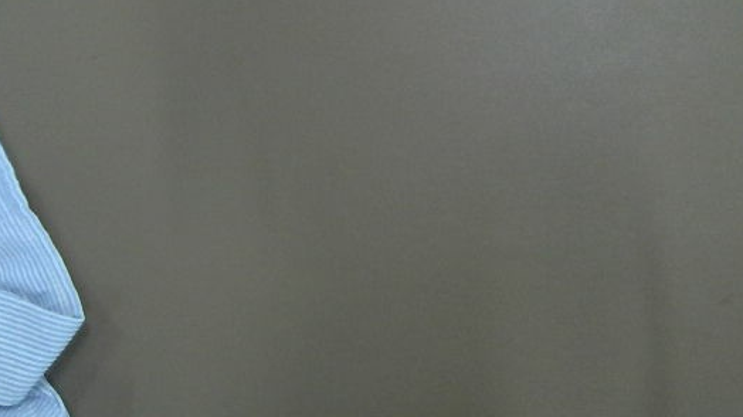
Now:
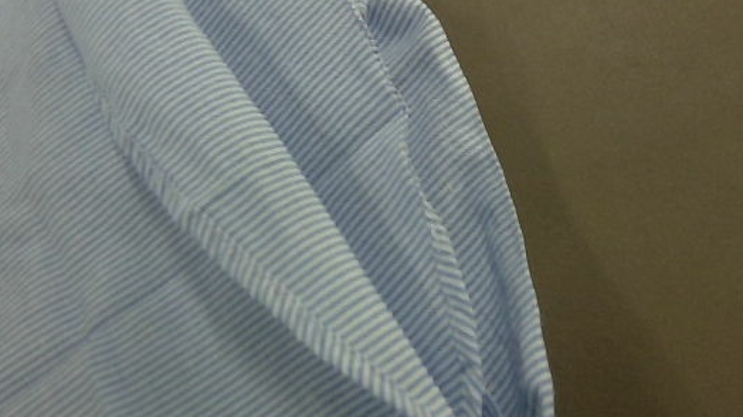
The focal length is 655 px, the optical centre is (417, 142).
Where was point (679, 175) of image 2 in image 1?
out of view
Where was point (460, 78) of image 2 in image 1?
out of view
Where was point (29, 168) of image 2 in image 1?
out of view
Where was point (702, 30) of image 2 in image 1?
out of view
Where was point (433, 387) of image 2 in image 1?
out of view
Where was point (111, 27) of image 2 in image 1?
out of view
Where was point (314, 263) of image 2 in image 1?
out of view
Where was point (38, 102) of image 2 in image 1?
out of view
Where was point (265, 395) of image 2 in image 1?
out of view
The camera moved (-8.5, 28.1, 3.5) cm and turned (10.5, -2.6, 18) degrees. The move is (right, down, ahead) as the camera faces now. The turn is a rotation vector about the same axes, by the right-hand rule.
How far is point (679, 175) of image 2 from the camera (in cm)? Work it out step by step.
In image 1: out of view, so can't triangulate
Estimated depth ~ 18.6 cm
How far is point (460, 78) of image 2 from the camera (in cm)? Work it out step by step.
In image 1: out of view, so can't triangulate
Estimated depth ~ 20.3 cm
